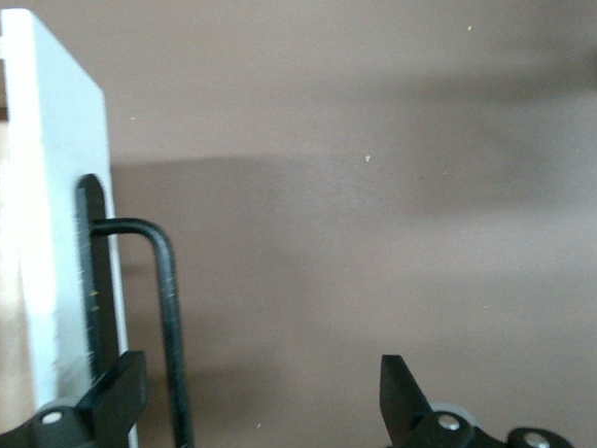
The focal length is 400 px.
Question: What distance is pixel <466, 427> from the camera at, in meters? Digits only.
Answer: 0.103

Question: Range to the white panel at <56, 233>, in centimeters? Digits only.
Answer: 13.8

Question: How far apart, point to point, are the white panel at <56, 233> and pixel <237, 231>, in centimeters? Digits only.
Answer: 19.2

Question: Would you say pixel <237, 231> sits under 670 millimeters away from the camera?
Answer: yes

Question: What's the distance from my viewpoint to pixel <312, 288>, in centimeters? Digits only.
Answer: 33.1

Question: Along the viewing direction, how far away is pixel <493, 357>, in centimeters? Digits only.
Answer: 34.6

